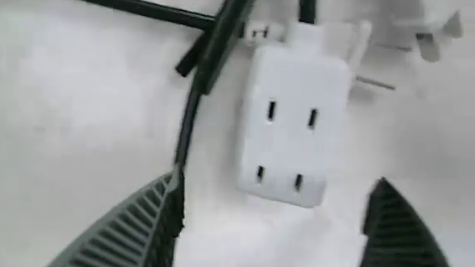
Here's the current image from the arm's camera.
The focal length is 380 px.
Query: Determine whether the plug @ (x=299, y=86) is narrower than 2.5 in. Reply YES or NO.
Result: YES.
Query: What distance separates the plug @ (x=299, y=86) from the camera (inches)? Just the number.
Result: 4
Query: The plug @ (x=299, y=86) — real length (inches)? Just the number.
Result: 2
